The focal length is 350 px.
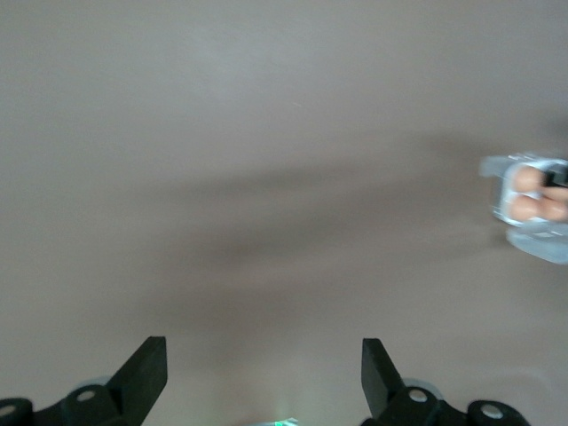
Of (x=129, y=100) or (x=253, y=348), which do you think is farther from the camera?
(x=253, y=348)

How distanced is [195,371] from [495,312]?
1.830 ft

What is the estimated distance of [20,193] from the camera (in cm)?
49.0

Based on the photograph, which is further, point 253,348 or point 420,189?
point 253,348

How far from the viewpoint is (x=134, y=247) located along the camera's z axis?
0.53 m

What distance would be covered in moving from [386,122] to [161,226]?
1.215 feet

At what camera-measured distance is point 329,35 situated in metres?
0.46

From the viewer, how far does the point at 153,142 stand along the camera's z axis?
0.48 meters

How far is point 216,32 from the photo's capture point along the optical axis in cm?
44.8

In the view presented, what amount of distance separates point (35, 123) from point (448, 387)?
838mm

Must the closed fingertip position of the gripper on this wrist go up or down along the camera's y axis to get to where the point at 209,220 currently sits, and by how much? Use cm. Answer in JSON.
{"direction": "up", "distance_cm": 5.7}

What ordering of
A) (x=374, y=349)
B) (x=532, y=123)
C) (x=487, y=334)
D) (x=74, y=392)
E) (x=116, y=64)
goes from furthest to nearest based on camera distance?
(x=487, y=334) > (x=532, y=123) > (x=116, y=64) > (x=374, y=349) > (x=74, y=392)

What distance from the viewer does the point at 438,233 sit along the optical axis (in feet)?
1.86

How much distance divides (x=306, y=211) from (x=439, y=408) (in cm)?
44.0

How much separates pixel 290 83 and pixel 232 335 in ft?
1.37

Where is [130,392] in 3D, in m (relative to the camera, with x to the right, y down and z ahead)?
(-0.054, 0.061, 0.118)

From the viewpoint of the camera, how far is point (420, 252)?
57.6 cm

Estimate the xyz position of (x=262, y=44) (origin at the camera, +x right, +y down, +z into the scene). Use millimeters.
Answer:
(-33, -230, 457)

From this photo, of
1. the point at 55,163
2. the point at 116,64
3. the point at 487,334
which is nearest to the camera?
the point at 116,64

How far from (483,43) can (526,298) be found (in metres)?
0.45

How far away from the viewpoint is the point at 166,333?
0.58 m

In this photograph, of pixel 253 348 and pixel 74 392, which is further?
pixel 253 348

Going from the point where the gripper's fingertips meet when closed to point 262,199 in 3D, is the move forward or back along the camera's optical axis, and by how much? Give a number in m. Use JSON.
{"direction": "forward", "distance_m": 0.360}

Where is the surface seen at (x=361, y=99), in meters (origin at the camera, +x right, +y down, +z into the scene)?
(0.107, -0.167, 0.491)

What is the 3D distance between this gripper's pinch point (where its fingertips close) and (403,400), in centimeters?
7.7

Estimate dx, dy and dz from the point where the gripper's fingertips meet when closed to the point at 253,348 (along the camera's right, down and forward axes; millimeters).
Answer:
(-49, 171, 443)

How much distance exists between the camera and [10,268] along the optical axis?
1.718ft
